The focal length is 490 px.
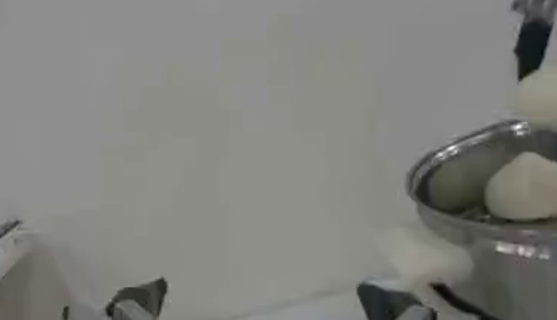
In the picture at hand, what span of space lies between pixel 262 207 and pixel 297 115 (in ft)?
0.451

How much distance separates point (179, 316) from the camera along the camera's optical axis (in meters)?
0.721

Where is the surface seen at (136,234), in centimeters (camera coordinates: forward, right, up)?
(68.8, -20.4, -10.7)

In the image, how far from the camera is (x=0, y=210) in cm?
66.5

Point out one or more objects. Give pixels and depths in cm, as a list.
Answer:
- resting bun (529, 185): 44.8 cm

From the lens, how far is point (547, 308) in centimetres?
29.3

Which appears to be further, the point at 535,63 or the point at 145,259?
the point at 145,259

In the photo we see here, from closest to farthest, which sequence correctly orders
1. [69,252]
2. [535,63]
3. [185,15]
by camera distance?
[535,63]
[185,15]
[69,252]

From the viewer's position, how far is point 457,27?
2.109 feet

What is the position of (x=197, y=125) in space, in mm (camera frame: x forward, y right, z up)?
(659, -111, 46)

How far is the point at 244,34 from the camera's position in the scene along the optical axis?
0.636 meters

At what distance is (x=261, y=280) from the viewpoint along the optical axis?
715mm

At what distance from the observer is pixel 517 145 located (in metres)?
0.499

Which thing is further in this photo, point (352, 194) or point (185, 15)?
point (352, 194)

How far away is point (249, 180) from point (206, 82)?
146mm

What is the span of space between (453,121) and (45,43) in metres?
0.549

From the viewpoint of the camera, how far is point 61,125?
25.47 inches

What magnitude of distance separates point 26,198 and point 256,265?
0.342 metres
